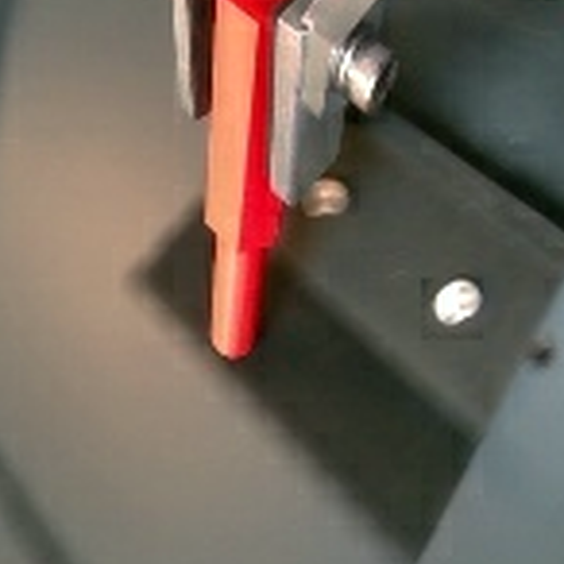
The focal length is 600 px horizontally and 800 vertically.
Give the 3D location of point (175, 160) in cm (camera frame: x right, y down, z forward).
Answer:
(-4.5, -3.9, 25.2)

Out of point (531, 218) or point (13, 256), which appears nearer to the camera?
point (531, 218)

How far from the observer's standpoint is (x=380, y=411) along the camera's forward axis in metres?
0.201

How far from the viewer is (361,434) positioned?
198 mm

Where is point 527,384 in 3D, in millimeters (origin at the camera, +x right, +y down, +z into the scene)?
(77, 24, 199)

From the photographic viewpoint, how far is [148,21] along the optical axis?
251 millimetres

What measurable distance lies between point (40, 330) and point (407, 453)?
0.195 metres

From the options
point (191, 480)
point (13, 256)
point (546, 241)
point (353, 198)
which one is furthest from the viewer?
point (13, 256)

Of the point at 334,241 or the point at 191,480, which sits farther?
the point at 191,480

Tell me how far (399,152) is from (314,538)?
0.129 metres

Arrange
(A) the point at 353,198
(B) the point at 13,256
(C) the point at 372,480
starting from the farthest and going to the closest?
(B) the point at 13,256
(A) the point at 353,198
(C) the point at 372,480

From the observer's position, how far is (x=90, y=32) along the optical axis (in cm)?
26.6

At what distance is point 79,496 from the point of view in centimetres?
29.9

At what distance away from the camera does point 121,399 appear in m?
0.279

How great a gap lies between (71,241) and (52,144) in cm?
3.7

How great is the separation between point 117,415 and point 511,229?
195mm

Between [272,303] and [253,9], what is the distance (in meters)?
0.105

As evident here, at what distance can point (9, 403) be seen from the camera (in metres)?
0.317

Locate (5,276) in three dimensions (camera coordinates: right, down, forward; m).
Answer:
(-0.147, -0.002, 0.309)

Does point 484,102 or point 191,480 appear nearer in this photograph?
point 484,102

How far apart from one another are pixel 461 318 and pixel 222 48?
0.104 m

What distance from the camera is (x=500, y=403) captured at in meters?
0.198

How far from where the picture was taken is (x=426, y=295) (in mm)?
203
